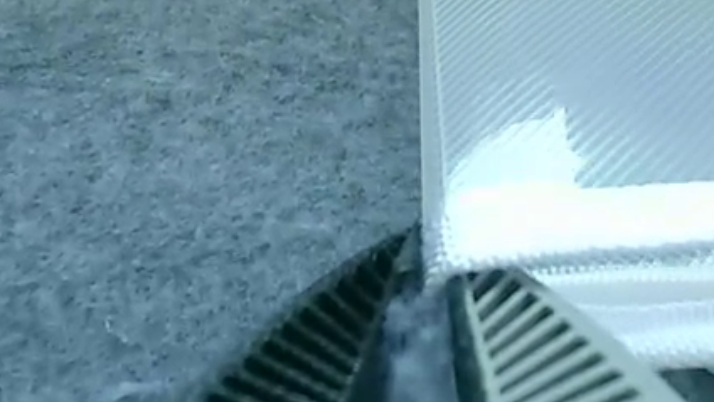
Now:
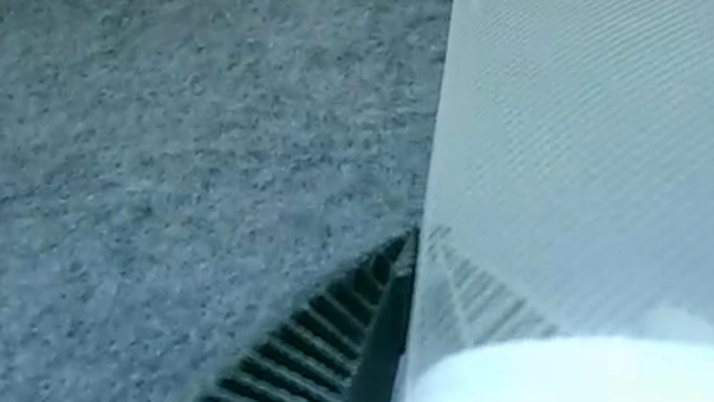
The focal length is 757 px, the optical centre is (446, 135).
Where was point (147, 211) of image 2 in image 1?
[165, 103]
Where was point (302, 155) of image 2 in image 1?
[327, 76]
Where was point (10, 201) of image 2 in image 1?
[25, 68]
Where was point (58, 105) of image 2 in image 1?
out of view
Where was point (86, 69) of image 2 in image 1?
out of view
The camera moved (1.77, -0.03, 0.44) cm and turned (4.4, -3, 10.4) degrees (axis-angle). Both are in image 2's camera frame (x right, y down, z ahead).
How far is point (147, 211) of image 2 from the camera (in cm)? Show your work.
Same point in image 1: (165, 103)
Lens distortion: small
Without the rotation = (165, 103) rotated by (-4.4, 3, -10.4) degrees = (213, 208)
Disparity in x = 213 − 147 = 66 px
Pixels from centre = 213 − 446 = -233 px
Depth = (focal length × move right − pixels from centre × move ahead) / disparity = (757 × 1.77 − (-233) × 0.44) / 66 = (1339.89 − (-102.52)) / 66 = 1442.41 / 66 = 21.9 cm
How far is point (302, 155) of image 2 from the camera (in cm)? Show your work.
Same point in image 1: (327, 76)
Lens distortion: small
Without the rotation = (327, 76) rotated by (-4.4, 3, -10.4) degrees = (364, 153)
Disparity in x = 364 − 302 = 62 px
Pixels from centre = 364 − 446 = -82 px
Depth = (focal length × move right − pixels from centre × move ahead) / disparity = (757 × 1.77 − (-82) × 0.44) / 62 = (1339.89 − (-36.08)) / 62 = 1375.97 / 62 = 22.2 cm
